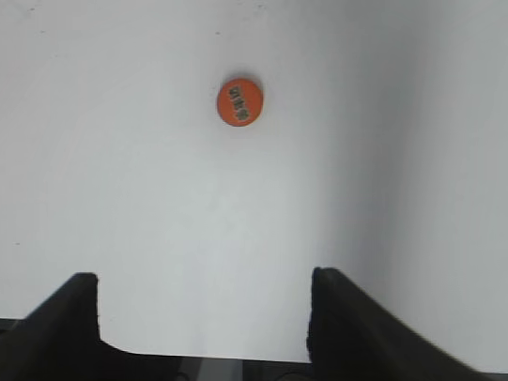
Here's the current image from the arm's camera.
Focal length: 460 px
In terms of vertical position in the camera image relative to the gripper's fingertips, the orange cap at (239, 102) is further up.
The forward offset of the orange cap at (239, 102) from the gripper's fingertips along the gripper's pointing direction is 17.6 centimetres.
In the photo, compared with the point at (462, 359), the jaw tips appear higher.
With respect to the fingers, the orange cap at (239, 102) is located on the right.
